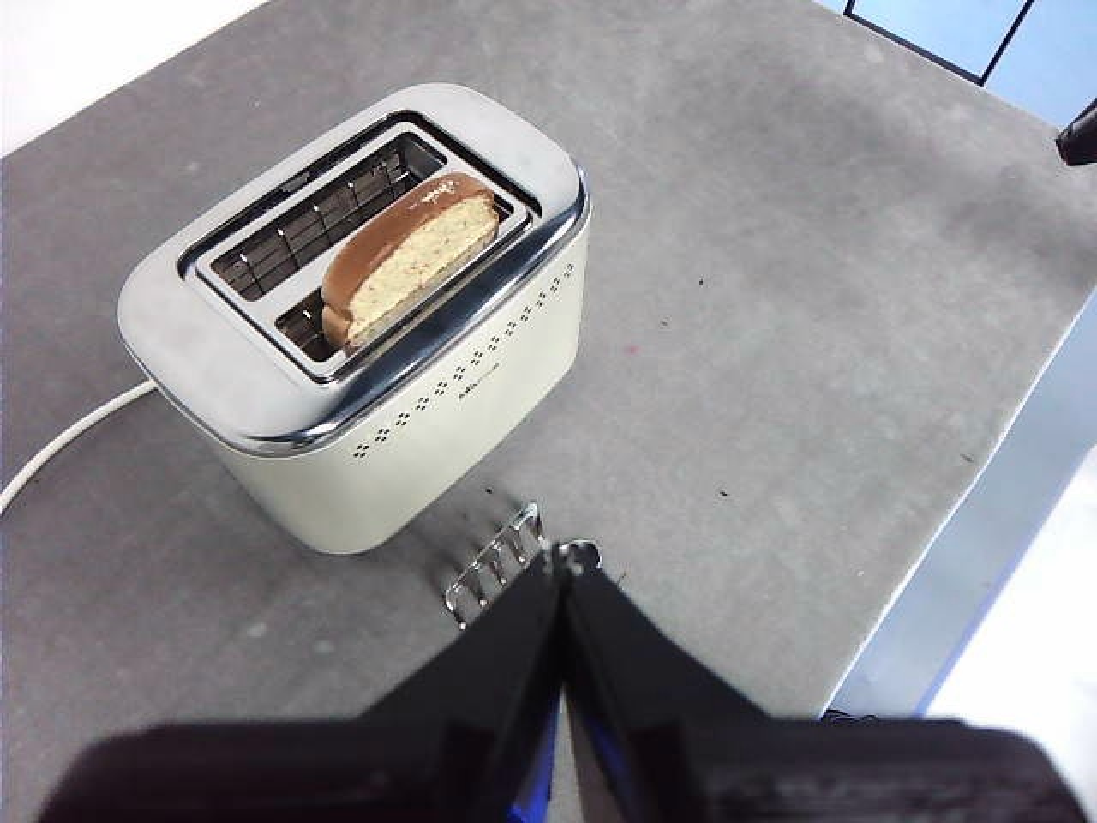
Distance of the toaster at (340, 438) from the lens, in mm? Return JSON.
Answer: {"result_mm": 378}
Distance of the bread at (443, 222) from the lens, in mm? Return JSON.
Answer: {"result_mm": 395}
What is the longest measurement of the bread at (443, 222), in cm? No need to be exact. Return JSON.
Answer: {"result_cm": 11}
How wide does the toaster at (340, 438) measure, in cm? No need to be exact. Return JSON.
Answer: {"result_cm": 26}
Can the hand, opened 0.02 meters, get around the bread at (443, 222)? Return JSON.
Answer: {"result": false}
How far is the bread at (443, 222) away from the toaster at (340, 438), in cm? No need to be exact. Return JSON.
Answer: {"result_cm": 12}
